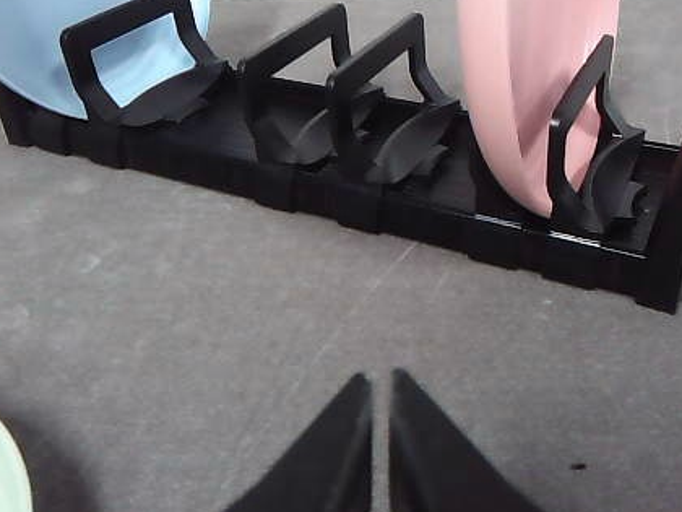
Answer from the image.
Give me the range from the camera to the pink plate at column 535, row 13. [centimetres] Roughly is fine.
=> 35 cm.
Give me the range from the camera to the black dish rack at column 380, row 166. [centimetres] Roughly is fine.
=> 37 cm.
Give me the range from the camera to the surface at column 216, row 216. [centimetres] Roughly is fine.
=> 39 cm.
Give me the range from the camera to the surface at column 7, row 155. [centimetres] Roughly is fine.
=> 46 cm.
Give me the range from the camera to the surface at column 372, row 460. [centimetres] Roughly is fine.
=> 11 cm.
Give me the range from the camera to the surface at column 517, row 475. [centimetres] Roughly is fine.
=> 25 cm.
